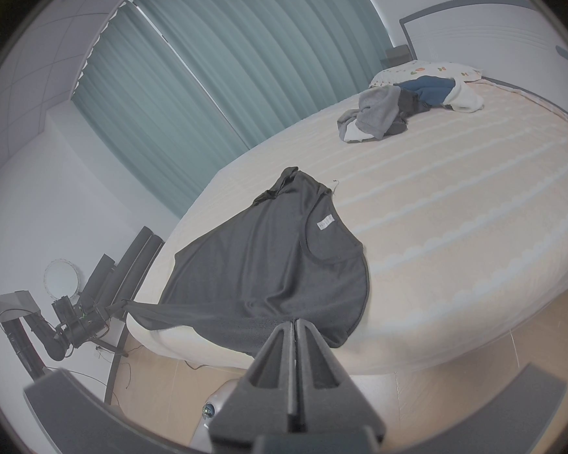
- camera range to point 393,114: 35.7 centimeters
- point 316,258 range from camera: 26.2 centimeters
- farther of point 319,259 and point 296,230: point 296,230
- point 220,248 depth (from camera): 45.4 centimeters
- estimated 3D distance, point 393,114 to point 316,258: 44.1 centimeters
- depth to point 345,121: 52.4 centimeters
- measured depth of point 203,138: 162.1 centimeters
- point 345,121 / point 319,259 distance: 52.7 centimeters
